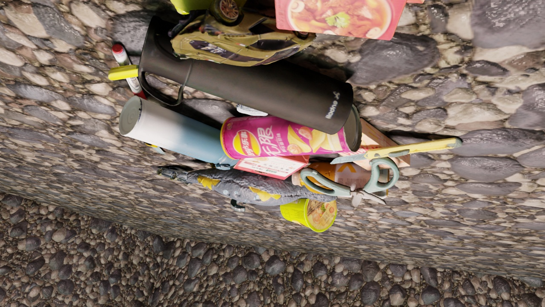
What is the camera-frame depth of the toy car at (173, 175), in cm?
103.8
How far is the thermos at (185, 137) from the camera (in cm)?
66.2
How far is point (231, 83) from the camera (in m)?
0.43
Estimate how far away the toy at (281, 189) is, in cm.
86.9
